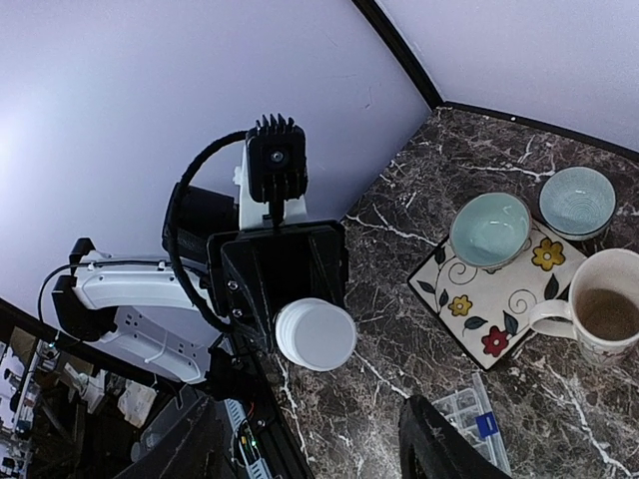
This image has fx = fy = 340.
(1) Should the camera pan left to bring the floral square tile at [482, 306] to the centre of the shot? Return JSON.
Solution: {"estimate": "no"}
(2) From the point of view of a person staring straight into this camera, is the glossy teal bowl at [491, 227] toward their left or right? Return JSON.
Solution: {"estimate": "left"}
(3) Would the part of the glossy teal bowl at [491, 227] be in the half of this photo touching the neighbouring image if the neighbour went on the right? Return JSON.
Solution: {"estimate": "yes"}
(4) On which side should I place a label so it stays clear of the floral square tile at [482, 306], right or left? Return JSON.
Solution: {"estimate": "left"}
